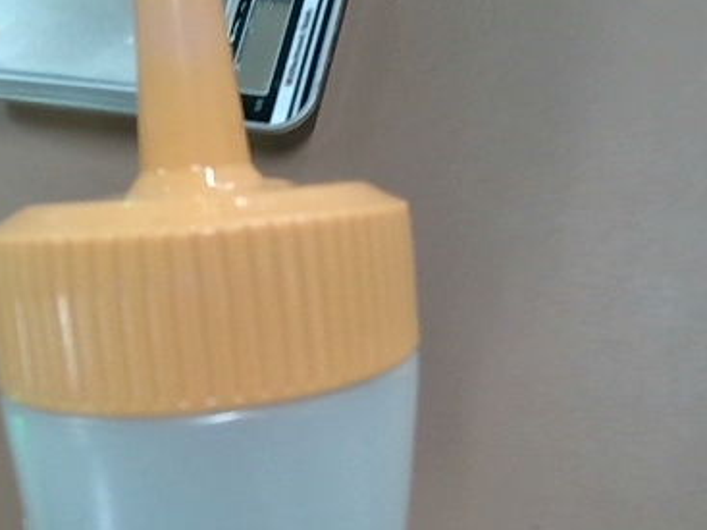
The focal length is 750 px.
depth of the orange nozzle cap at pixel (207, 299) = 0.072 metres
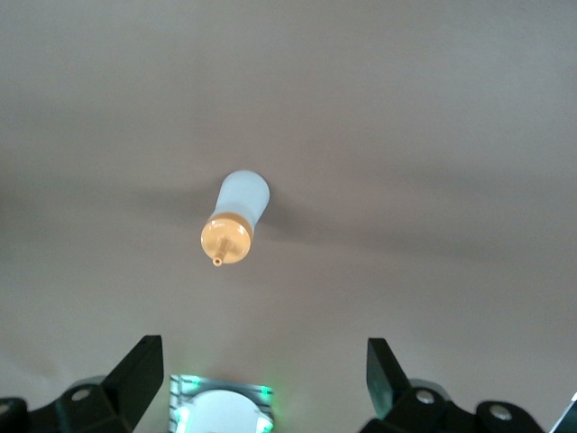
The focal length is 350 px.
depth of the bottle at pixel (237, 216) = 0.373 metres
